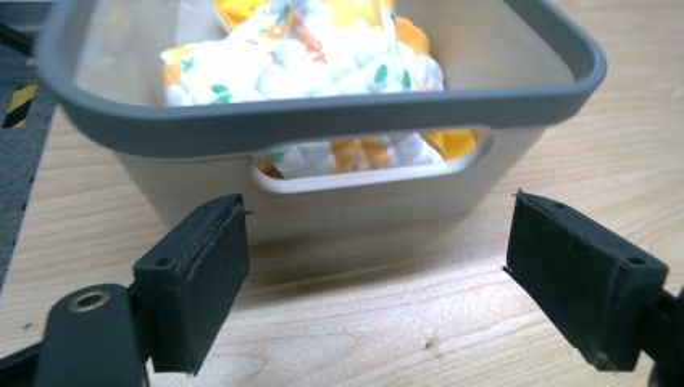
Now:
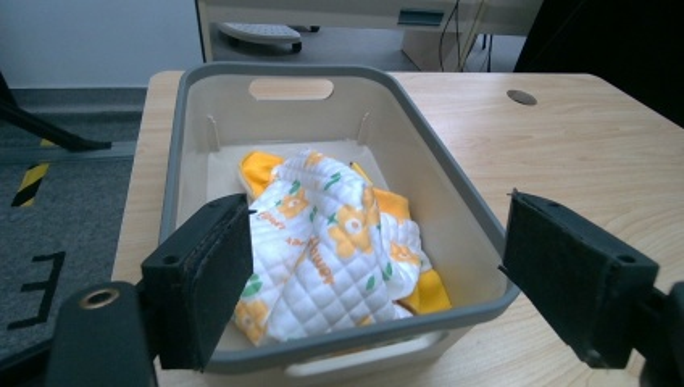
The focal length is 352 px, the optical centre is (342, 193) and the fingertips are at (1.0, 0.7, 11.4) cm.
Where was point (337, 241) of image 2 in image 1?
[334, 8]
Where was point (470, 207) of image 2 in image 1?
[533, 24]
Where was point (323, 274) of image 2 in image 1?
[312, 50]
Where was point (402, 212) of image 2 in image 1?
[421, 48]
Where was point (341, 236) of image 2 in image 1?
[339, 3]
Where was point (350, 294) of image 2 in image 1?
[353, 86]
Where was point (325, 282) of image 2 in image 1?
[314, 60]
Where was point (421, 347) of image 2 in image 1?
[452, 170]
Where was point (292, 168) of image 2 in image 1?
out of view
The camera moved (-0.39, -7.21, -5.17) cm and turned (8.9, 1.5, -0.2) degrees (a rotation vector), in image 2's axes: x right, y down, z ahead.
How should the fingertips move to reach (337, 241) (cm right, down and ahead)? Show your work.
In image 1: (334, 8)
Lens distortion: small
Corrected for the turn = (334, 8) rotated by (-8.9, -1.5, 0.2) degrees = (326, 73)
Shift in y = 73 - 241 = -168 px
Pixels from centre = 73 - 193 = -120 px
Depth = (focal length * move down - pixels from centre * move ahead) / shift = (352 * (-7.21) - (-120) * (-5.17)) / (-168) = (-2537.92 - 620.4) / (-168) = -3158.32 / (-168) = 18.8 cm
Right of the camera = (x - centre x) * depth / focal length = (337 - 342) * 18.8 / 352 = -0.3 cm
Down from the camera = (y - centre y) * depth / focal length = (241 - 193) * 18.8 / 352 = 2.6 cm
Offset = (right, down, depth) - fingertips = (-0.3, 2.6, 18.8) - (1.0, 0.7, 11.4) = (-1.3, 1.9, 7.4) cm
Would closing now pinch that exact spot? no
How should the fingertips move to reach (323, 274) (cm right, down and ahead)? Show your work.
In image 1: (312, 50)
Lens distortion: small
Corrected for the turn = (312, 50) rotated by (-8.9, -1.5, 0.2) degrees = (305, 110)
Shift in y = 110 - 274 = -164 px
Pixels from centre = 110 - 193 = -83 px
Depth = (focal length * move down - pixels from centre * move ahead) / shift = (352 * (-7.21) - (-83) * (-5.17)) / (-164) = (-2537.92 - 429.11) / (-164) = -2967.03 / (-164) = 18.1 cm
Right of the camera = (x - centre x) * depth / focal length = (323 - 342) * 18.1 / 352 = -1.0 cm
Down from the camera = (y - centre y) * depth / focal length = (274 - 193) * 18.1 / 352 = 4.2 cm
Offset = (right, down, depth) - fingertips = (-1.0, 4.2, 18.1) - (1.0, 0.7, 11.4) = (-2.0, 3.5, 6.7) cm
Would closing now pinch that exact spot? no
